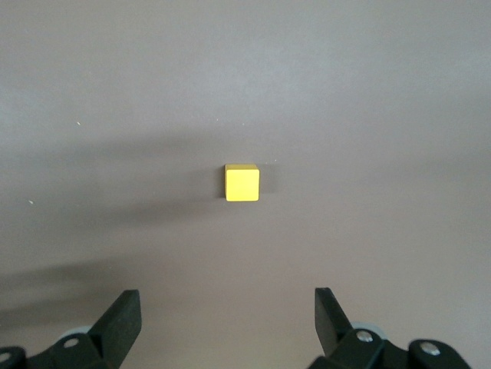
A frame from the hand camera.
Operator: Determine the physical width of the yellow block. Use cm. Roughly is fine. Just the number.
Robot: 5
